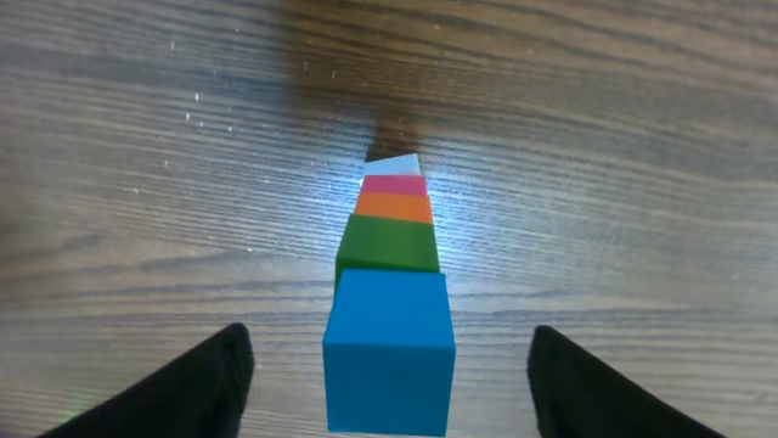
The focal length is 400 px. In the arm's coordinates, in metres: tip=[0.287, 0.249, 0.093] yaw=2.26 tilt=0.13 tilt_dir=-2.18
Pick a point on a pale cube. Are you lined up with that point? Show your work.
Pale cube: at (395, 164)
Going straight down, the gripper lands at: (388, 345)
Gap right in the picture ≈ -0.001 m
Gap up in the picture ≈ 0.022 m
Picture right, in the arm's axes = (cos(yaw), sin(yaw)) = (cos(2.26), sin(2.26)) = (-0.636, 0.772)
Picture up, in the arm's axes = (-sin(yaw), cos(yaw)) = (-0.772, -0.636)
Move = gap right · picture right + gap up · picture up = -0.001 · (-0.636, 0.772) + 0.022 · (-0.772, -0.636) = (-0.016, -0.015) m
New position = tip + move = (0.287, 0.249) + (-0.016, -0.015) = (0.271, 0.234) m
Length of the move = √((-0.016)² + (-0.015)²) = 0.022 m
Lined up (within 0.02 m)? 0.022 ≥ 0.02, so no
